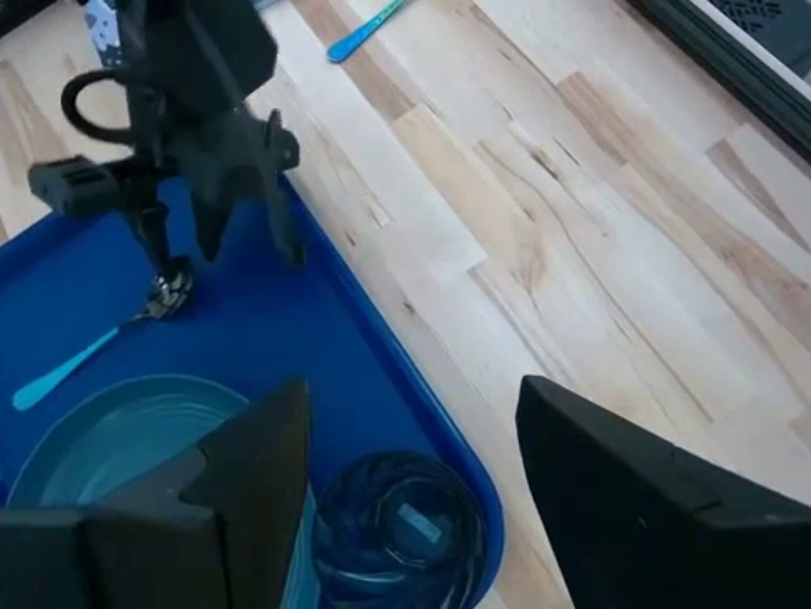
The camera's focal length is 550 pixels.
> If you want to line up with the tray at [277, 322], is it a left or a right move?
Left
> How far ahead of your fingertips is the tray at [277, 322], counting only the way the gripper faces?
Roughly 319 mm
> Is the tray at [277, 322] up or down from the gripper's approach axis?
Down
